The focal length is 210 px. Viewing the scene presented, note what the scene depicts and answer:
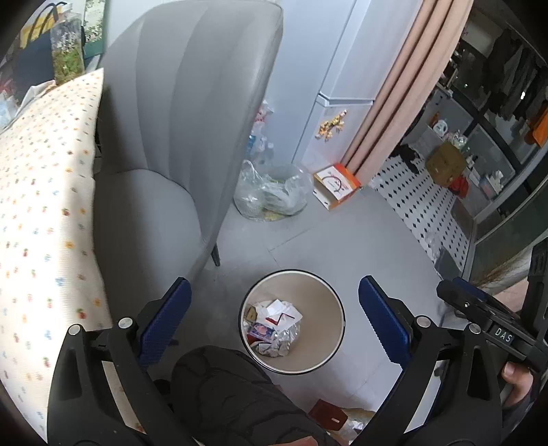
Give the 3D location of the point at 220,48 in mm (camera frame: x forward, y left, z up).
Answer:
(261, 90, 290)

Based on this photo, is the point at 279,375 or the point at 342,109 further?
the point at 342,109

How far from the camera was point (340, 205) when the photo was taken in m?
1.209

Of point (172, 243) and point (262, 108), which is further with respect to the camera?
point (262, 108)

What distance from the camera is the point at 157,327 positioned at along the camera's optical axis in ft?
0.229

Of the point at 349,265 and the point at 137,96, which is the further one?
the point at 349,265

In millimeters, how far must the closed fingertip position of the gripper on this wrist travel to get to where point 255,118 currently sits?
228

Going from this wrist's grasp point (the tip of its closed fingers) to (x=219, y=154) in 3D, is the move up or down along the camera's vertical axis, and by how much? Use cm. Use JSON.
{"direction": "up", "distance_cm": 13.7}

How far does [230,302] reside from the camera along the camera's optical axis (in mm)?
787

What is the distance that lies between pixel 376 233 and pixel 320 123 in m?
0.745

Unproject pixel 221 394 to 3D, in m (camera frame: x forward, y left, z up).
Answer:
(0.209, 0.072, -0.239)

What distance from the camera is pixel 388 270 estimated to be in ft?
3.425

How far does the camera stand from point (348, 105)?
31.30 inches

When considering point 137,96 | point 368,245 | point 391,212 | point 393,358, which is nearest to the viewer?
point 393,358

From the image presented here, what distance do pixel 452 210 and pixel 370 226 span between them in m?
1.394

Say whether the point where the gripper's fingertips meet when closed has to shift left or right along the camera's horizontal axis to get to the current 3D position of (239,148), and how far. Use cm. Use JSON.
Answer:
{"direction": "left", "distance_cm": 5.0}

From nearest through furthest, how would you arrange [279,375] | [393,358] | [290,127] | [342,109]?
[393,358], [279,375], [342,109], [290,127]

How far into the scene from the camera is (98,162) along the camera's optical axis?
19.08 inches

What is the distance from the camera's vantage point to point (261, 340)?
1.815ft

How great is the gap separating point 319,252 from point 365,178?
58.7cm

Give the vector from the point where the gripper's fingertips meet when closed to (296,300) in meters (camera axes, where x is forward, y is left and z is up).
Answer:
(0.470, -0.069, -0.207)

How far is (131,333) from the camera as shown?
0.058m

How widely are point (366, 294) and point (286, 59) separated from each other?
956mm

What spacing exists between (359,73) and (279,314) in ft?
3.097

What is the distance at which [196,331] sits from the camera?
0.690 m

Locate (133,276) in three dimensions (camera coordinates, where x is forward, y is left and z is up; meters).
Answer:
(0.353, 0.289, -0.117)

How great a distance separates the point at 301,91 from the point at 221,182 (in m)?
0.665
